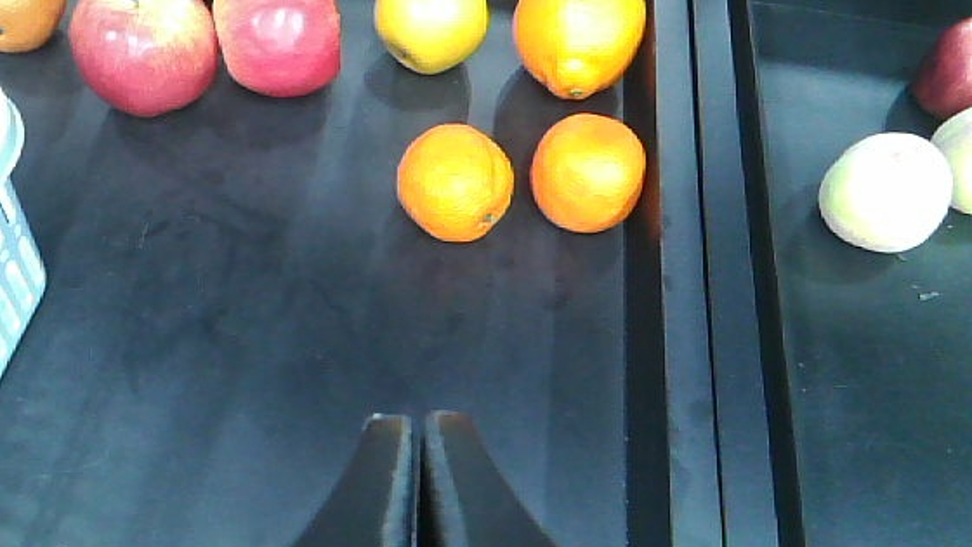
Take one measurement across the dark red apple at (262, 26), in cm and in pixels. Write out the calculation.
Actual span ≈ 8.2 cm
Opposite edges: (216, 26), (339, 26)
Apparent span = 339 − 216 = 123 px
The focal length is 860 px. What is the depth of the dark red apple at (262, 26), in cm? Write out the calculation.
Depth = focal length × actual span ÷ apparent span = 860 × 8.2 ÷ 123 = 57.3 cm
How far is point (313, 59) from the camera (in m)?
0.58
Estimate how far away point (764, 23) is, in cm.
71.9
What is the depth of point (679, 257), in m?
0.50
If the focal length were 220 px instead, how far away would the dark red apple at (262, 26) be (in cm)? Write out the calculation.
Depth = focal length × actual span ÷ apparent span = 220 × 8.2 ÷ 123 = 14.7 cm
